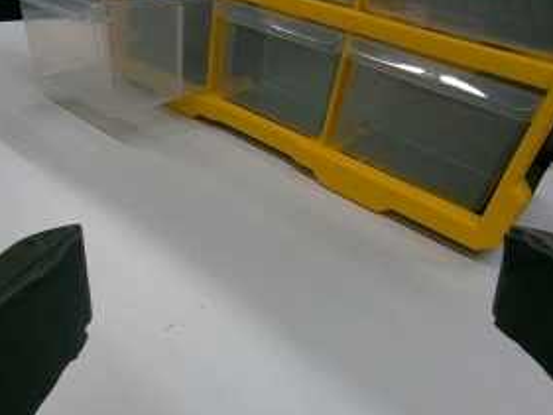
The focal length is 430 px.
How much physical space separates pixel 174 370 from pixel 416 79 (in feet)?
0.696

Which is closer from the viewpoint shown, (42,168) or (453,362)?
(453,362)

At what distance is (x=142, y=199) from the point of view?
0.903ft

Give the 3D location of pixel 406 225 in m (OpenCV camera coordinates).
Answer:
(0.090, 0.012, 0.301)

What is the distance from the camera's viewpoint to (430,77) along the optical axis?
0.259 meters

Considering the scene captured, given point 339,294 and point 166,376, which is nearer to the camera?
point 166,376

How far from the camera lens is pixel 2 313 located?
6.1cm

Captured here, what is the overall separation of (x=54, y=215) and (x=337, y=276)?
0.170m

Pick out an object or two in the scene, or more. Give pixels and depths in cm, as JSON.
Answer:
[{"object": "pulled-out drawer", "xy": [113, 46], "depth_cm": 28.9}, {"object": "organiser", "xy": [430, 189], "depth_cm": 29.0}]

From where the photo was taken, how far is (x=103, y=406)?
6.24 inches

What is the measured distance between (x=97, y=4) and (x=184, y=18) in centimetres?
7.3

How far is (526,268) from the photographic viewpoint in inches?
3.25

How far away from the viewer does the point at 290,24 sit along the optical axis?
0.304 meters

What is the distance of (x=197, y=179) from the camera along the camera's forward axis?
1.004ft

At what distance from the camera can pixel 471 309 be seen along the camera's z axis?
24.0cm

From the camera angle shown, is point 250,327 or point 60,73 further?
point 60,73

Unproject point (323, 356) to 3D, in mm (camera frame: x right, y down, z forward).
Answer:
(21, 69, 196)

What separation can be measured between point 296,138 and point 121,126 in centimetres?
15.0
